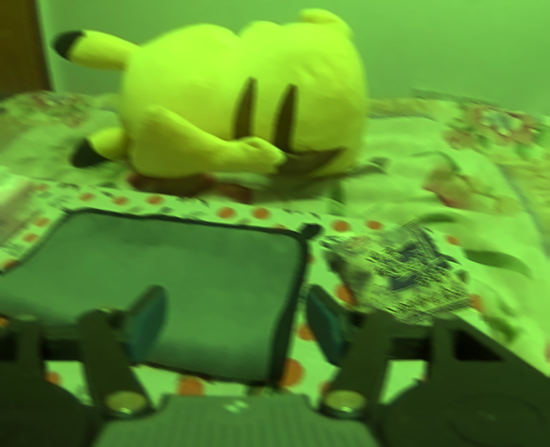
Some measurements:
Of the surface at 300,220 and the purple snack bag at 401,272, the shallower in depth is the purple snack bag at 401,272.
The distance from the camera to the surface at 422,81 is one hundred forty-three centimetres.
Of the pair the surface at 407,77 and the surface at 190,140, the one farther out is the surface at 407,77.
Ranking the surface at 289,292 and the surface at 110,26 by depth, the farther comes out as the surface at 110,26.
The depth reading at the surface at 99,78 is one hundred sixty-four centimetres.
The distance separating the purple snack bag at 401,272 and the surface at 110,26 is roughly one hundred seventy-seven centimetres.
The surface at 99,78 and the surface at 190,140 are one hundred fifty-six centimetres apart.
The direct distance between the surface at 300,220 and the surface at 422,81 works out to one hundred thirty centimetres.
